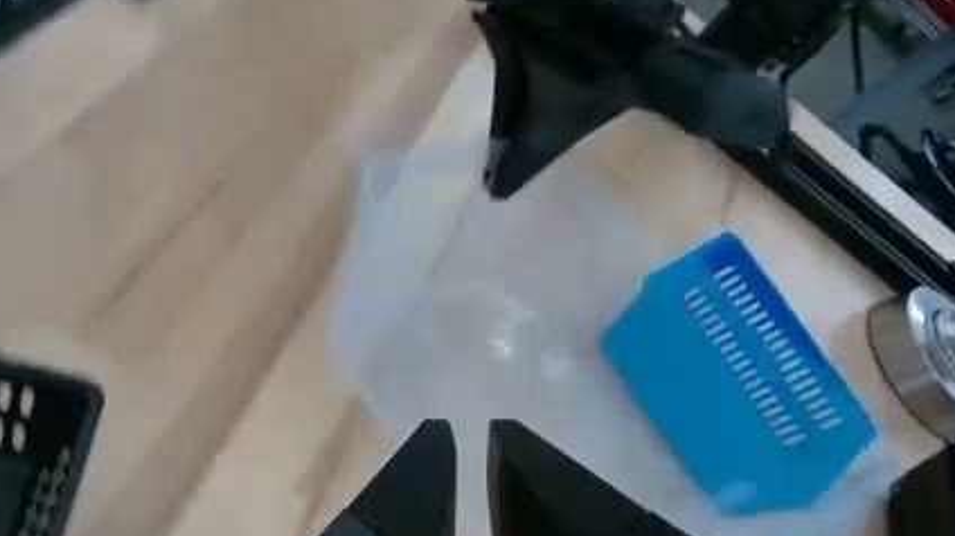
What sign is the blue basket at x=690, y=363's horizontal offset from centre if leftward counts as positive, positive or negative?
negative
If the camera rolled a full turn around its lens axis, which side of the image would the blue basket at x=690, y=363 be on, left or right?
right
